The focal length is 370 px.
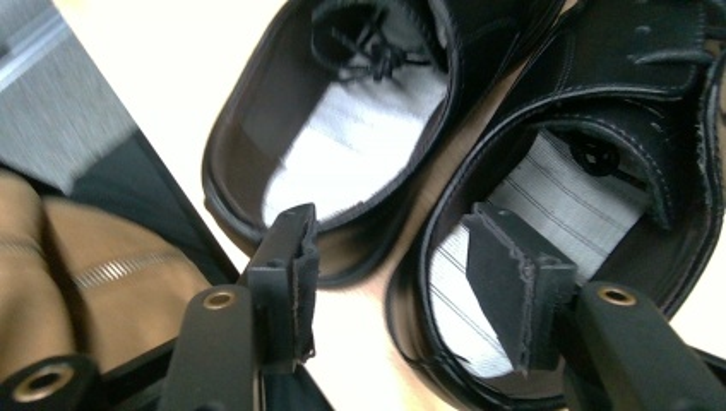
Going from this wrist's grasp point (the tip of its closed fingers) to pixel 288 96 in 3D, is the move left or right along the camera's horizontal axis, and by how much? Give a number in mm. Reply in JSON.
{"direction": "left", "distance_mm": 45}

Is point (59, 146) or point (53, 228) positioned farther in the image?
point (59, 146)

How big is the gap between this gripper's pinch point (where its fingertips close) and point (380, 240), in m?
0.058

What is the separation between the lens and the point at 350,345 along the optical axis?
0.205m

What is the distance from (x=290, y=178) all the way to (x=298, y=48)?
0.079 m

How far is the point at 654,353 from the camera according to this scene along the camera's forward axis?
54mm

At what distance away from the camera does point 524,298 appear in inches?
2.86

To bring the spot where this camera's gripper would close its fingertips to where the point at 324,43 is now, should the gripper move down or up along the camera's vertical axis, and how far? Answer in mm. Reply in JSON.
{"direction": "up", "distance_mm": 85}

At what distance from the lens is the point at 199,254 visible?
0.299 meters

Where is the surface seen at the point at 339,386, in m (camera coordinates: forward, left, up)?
(0.203, 0.012, -0.098)

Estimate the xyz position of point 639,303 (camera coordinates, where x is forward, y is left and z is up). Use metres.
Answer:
(0.064, -0.048, -0.017)

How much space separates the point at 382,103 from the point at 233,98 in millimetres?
93

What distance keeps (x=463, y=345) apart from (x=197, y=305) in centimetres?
16.3

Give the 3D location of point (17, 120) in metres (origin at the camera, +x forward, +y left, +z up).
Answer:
(1.008, 0.938, 0.234)

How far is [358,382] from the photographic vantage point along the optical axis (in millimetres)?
201

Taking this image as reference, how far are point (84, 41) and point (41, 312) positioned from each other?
0.635 ft

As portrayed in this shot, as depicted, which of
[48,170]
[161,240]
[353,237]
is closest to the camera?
[353,237]

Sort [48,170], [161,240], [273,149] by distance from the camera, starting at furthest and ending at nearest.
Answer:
[48,170]
[161,240]
[273,149]

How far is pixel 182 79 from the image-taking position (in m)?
0.250

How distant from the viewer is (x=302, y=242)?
0.273 feet

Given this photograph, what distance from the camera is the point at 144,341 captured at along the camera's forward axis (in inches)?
9.12

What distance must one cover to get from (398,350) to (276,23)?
16.9 centimetres

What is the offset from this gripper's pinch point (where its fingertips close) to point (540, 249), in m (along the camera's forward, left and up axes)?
(-0.037, -0.027, 0.000)

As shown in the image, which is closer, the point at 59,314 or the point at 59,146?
the point at 59,314

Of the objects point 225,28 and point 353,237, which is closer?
point 353,237

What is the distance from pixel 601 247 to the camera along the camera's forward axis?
0.185m

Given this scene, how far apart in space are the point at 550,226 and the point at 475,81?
0.308ft
